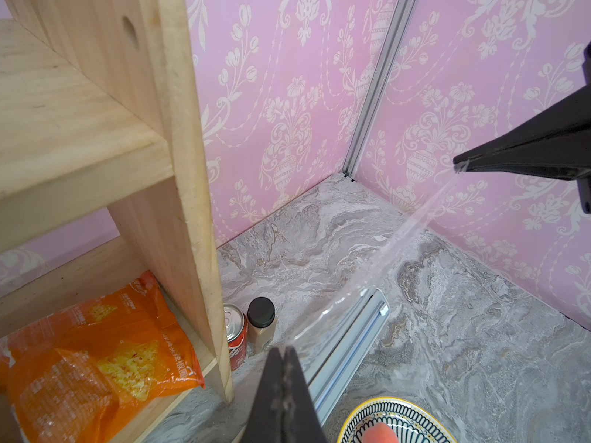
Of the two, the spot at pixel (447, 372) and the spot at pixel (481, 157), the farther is the spot at pixel (447, 372).
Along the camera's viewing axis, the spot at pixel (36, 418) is 142 mm out.
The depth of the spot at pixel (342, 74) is 587 mm.
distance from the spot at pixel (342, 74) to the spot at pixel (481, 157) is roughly 483 mm
